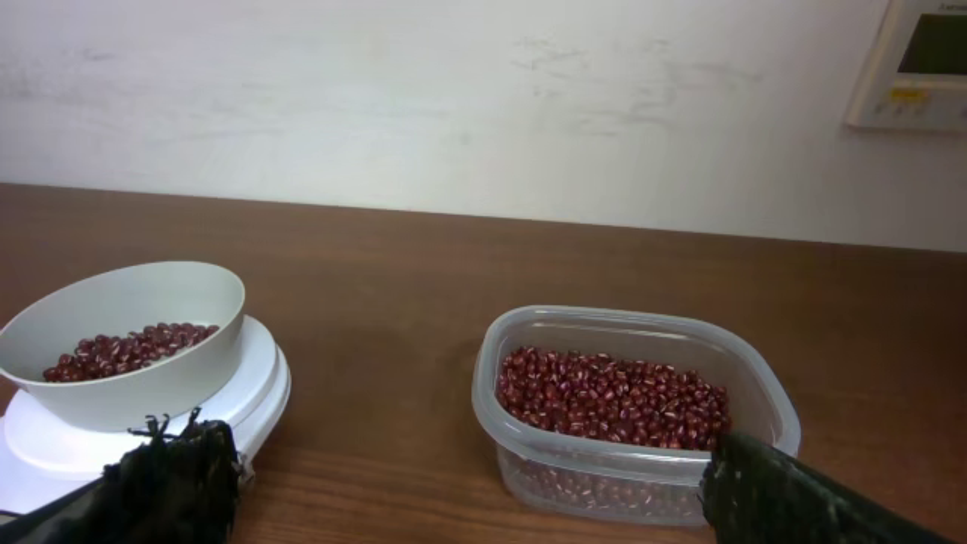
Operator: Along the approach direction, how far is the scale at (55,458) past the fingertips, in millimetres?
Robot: Approx. 116 mm
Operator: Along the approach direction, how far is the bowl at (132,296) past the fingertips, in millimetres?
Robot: Approx. 209 mm
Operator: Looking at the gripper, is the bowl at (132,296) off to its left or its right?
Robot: Left
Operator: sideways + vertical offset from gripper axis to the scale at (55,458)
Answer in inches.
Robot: Left 8.7 in; down 4.8 in
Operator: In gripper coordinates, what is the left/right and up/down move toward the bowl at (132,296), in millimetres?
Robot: Left 229 mm; down 76 mm
